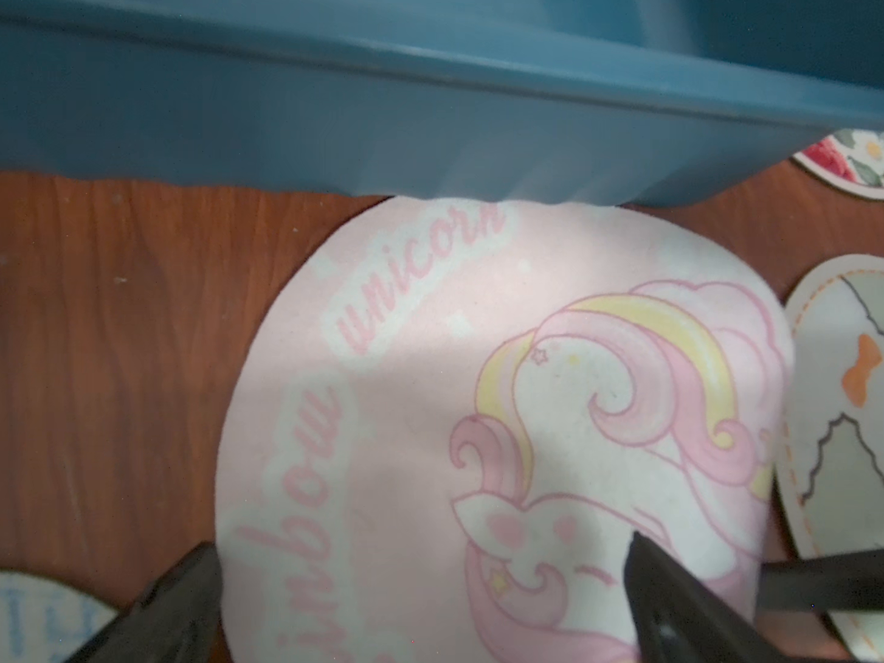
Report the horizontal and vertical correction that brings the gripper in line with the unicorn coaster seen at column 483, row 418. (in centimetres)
1.7 cm right and 0.7 cm up in the gripper frame.
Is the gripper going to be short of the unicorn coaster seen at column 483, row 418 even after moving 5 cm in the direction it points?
No.
